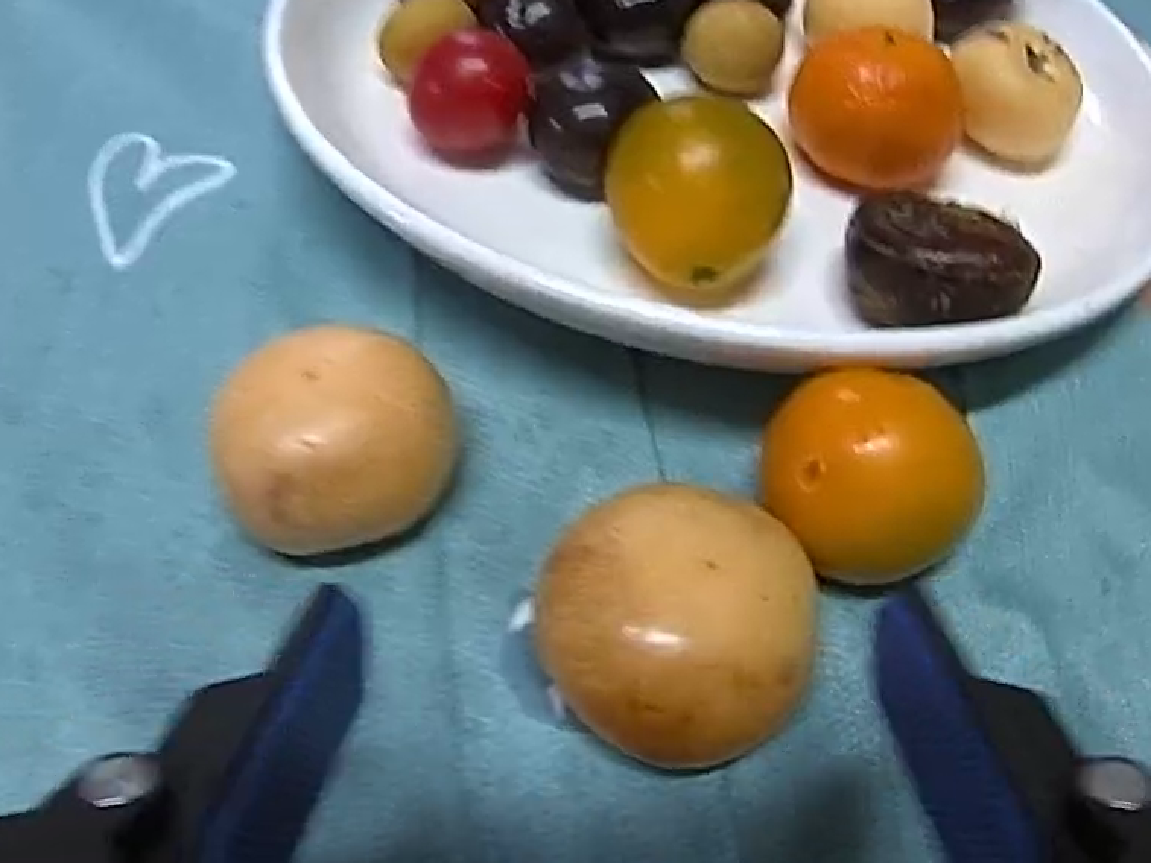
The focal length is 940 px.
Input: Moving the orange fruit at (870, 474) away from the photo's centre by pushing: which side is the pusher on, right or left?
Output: left
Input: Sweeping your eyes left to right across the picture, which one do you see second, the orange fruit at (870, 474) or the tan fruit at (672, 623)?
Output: the orange fruit
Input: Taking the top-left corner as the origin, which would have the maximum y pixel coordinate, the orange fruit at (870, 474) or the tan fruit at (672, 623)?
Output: the tan fruit
